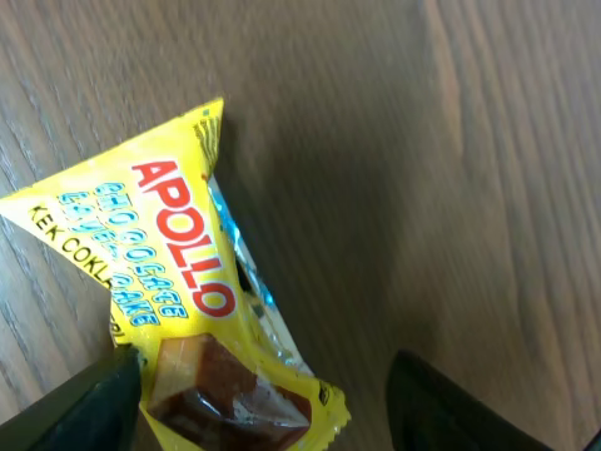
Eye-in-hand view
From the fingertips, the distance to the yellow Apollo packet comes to 4.6 cm.
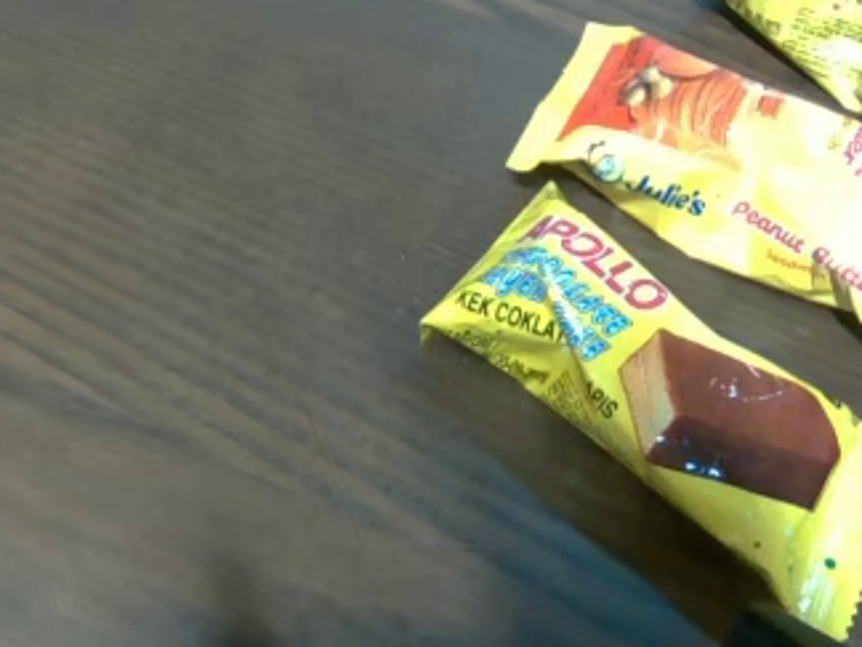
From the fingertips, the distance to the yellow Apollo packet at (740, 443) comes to 12.7 cm.
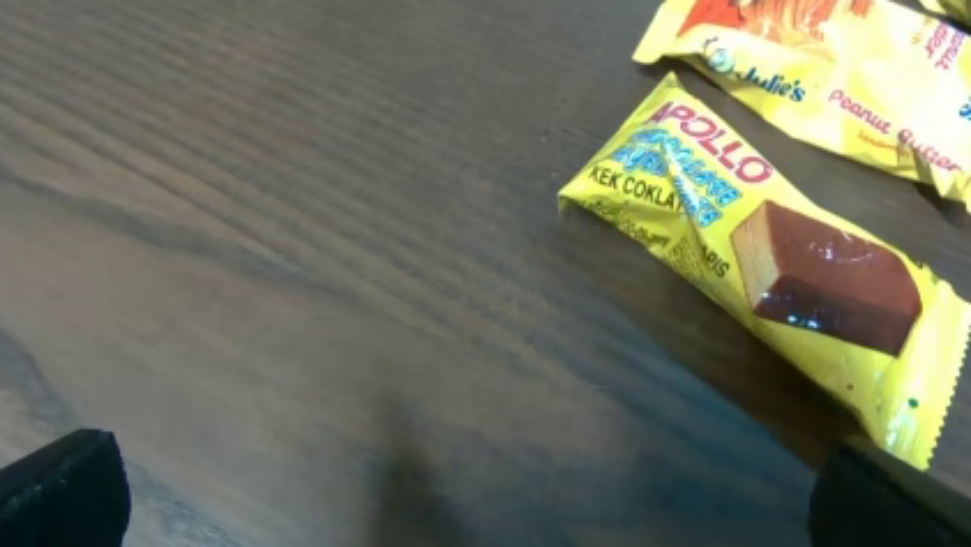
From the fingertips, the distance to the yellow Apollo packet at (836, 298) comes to 12.7 cm.
